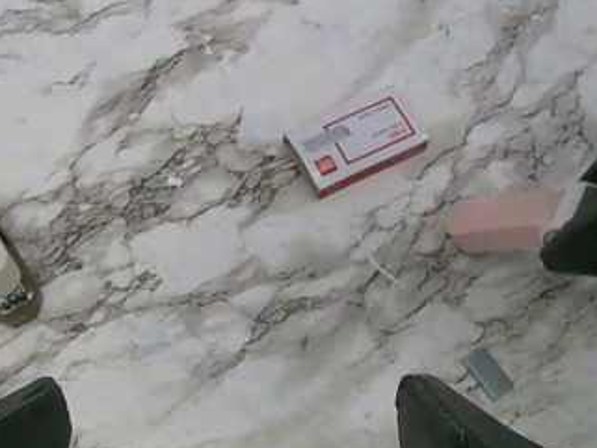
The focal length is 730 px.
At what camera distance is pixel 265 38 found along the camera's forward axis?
43.6cm

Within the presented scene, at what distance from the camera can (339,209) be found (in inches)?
15.39

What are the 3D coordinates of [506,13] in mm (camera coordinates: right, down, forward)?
(123, -124, 453)

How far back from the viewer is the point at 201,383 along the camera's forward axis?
0.346 metres

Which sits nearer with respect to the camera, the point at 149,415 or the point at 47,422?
the point at 47,422

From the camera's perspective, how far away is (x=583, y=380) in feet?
1.174

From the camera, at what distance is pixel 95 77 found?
0.418 metres

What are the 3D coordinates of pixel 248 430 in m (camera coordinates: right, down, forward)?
(-0.024, 0.098, 0.338)

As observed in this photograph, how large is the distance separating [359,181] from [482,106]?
0.086 metres

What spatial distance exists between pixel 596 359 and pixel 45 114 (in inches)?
12.54

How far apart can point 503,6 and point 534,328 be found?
20.1 centimetres

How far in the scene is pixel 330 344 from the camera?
35.8 cm

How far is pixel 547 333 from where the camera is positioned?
1.206 feet

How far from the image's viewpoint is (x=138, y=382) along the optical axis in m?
0.345

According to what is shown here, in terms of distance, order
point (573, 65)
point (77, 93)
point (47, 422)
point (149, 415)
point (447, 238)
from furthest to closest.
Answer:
point (573, 65), point (77, 93), point (447, 238), point (149, 415), point (47, 422)

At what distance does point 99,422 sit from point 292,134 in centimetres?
17.8

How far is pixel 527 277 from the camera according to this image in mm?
380

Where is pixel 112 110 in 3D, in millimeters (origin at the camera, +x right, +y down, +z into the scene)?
(-104, -62, 410)

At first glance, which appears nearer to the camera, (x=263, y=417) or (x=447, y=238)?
(x=263, y=417)

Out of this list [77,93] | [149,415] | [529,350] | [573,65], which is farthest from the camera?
[573,65]

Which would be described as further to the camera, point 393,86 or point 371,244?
point 393,86

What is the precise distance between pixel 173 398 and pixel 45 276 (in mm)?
93

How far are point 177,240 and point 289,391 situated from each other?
0.320ft
